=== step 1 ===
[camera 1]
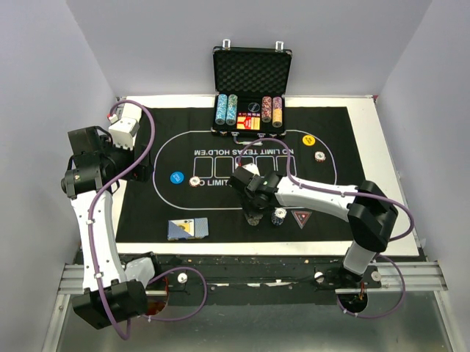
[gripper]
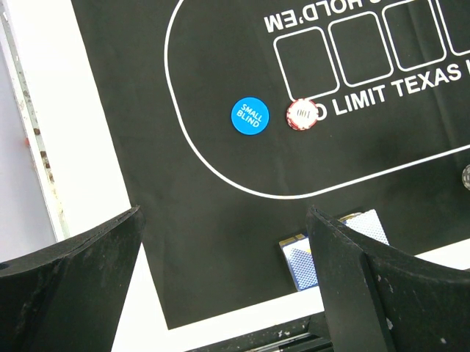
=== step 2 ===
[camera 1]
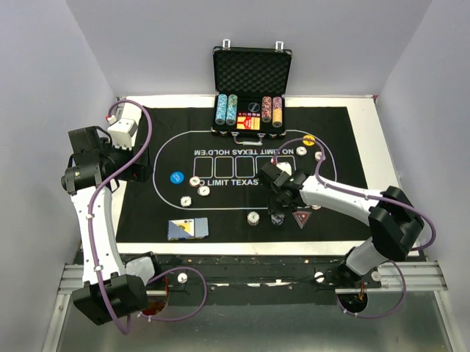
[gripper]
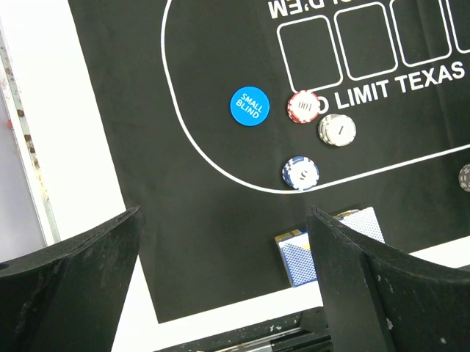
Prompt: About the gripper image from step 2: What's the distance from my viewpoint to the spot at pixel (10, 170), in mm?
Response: About 358 mm

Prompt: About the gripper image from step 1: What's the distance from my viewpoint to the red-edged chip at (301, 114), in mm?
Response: About 381 mm

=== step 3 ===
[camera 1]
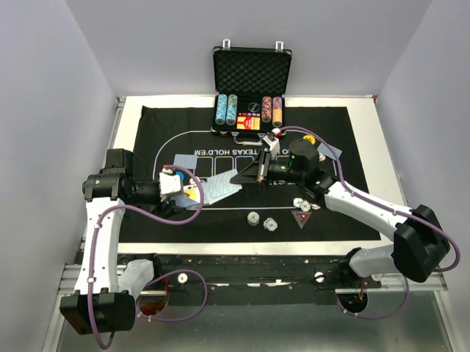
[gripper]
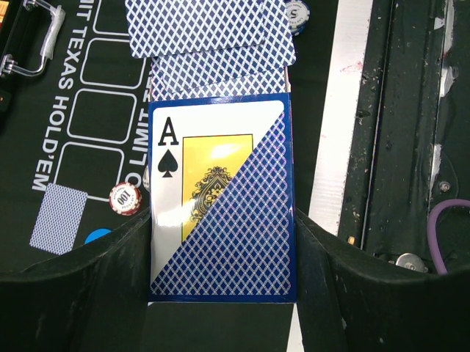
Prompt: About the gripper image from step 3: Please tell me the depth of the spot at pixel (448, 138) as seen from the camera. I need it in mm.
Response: About 331 mm

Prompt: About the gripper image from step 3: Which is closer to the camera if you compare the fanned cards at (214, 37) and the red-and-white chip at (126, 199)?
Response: The fanned cards

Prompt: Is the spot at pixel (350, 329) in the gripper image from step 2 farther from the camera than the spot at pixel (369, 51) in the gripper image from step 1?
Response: No

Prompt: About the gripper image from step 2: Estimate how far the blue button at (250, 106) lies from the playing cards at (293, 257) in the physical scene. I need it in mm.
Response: About 199 mm

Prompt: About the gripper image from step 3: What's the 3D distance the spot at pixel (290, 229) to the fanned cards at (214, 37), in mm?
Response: About 93 mm

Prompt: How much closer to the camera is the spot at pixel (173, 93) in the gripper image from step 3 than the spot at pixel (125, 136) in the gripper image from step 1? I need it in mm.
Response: 253 mm

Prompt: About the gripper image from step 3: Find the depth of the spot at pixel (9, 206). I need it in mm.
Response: About 395 mm

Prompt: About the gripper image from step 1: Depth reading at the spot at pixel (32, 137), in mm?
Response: About 387 mm

